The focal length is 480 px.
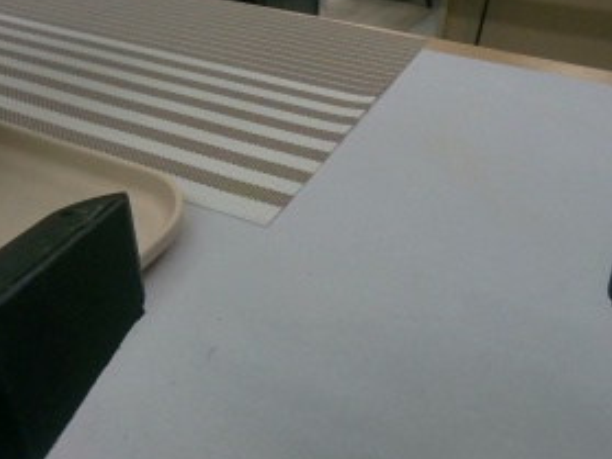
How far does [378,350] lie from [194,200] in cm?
11.6

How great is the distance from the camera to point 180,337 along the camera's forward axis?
0.170 m

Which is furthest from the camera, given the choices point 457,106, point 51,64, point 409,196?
point 51,64

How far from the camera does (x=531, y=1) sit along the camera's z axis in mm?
1299

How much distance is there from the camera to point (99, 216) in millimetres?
78

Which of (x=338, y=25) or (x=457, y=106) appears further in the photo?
(x=338, y=25)

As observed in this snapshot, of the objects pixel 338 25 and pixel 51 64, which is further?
pixel 338 25

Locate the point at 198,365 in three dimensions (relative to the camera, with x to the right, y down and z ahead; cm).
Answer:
(-3.5, 4.5, 16.2)

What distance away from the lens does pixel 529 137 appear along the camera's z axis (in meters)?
0.285

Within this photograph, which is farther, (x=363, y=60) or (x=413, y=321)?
(x=363, y=60)

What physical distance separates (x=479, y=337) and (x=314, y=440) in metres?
0.070

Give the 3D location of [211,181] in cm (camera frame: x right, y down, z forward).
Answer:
(-4.7, -2.4, 24.4)

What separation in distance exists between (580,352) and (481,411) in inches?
1.87

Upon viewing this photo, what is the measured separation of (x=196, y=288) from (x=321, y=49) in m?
0.276

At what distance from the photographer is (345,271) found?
196 mm

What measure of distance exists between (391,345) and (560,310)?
70mm

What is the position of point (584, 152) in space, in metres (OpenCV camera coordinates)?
(0.167, -0.046, 0.272)

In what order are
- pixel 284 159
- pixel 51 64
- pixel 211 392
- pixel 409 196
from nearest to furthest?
pixel 211 392
pixel 409 196
pixel 284 159
pixel 51 64

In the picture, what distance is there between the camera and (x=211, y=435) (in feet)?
0.469

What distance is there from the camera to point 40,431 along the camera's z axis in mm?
65

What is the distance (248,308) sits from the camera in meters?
0.181

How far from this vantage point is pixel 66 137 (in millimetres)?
274
